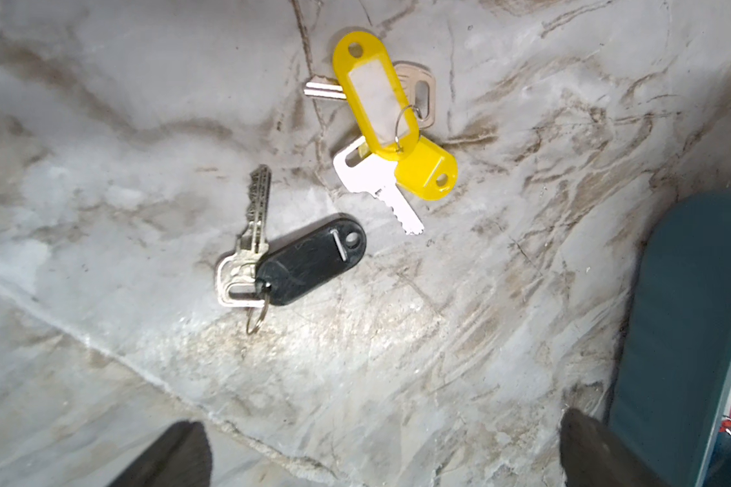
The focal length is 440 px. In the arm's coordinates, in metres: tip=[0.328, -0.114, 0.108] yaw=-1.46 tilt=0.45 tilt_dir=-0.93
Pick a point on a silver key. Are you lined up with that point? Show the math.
Silver key: at (365, 177)
Where the gripper would land: (300, 271)
Gap right in the picture ≈ 0.029 m
Gap up in the picture ≈ 0.034 m
Picture right, in the arm's axes = (cos(yaw), sin(yaw)) = (cos(-1.46), sin(-1.46)) = (0.111, -0.994)
Picture up, in the arm's axes = (-sin(yaw), cos(yaw)) = (0.994, 0.111)
Move = gap right × picture right + gap up × picture up = 0.029 × (0.111, -0.994) + 0.034 × (0.994, 0.111) = (0.037, -0.025) m
Target = tip + move = (0.328, -0.114) + (0.037, -0.025) = (0.365, -0.139) m
Distance to move = √(0.037² + (-0.025)²) = 0.045 m
Lined up (within 0.02 m)? 0.045 ≥ 0.02, so no
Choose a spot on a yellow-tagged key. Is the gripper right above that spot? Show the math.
Yellow-tagged key: at (365, 72)
Where the gripper would land: (300, 271)
Gap right in the picture ≈ 0.027 m
Gap up in the picture ≈ 0.073 m
Picture right, in the arm's axes = (cos(yaw), sin(yaw)) = (cos(-1.46), sin(-1.46)) = (0.111, -0.994)
Picture up, in the arm's axes = (-sin(yaw), cos(yaw)) = (0.994, 0.111)
Move = gap right × picture right + gap up × picture up = 0.027 × (0.111, -0.994) + 0.073 × (0.994, 0.111) = (0.076, -0.019) m
Target = tip + move = (0.328, -0.114) + (0.076, -0.019) = (0.404, -0.133) m
Distance to move = √(0.076² + (-0.019)²) = 0.078 m
Lined up (within 0.02 m)? 0.078 ≥ 0.02, so no
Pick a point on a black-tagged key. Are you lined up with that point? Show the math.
Black-tagged key: at (322, 252)
Where the gripper would land: (300, 271)
Gap right in the picture ≈ 0.010 m
Gap up in the picture ≈ 0.006 m
Picture right, in the arm's axes = (cos(yaw), sin(yaw)) = (cos(-1.46), sin(-1.46)) = (0.111, -0.994)
Picture up, in the arm's axes = (-sin(yaw), cos(yaw)) = (0.994, 0.111)
Move = gap right × picture right + gap up × picture up = 0.010 × (0.111, -0.994) + 0.006 × (0.994, 0.111) = (0.007, -0.009) m
Target = tip + move = (0.328, -0.114) + (0.007, -0.009) = (0.335, -0.123) m
Distance to move = √(0.007² + (-0.009)²) = 0.011 m
Lined up (within 0.02 m)? 0.011 < 0.02, so yes
